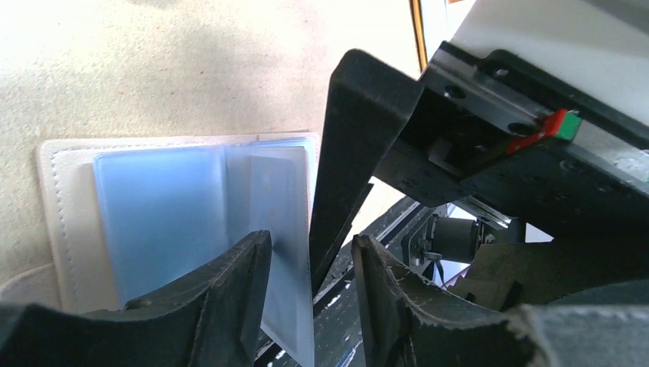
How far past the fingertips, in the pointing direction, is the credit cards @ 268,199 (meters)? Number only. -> 0.017
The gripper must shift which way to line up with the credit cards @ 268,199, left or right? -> left
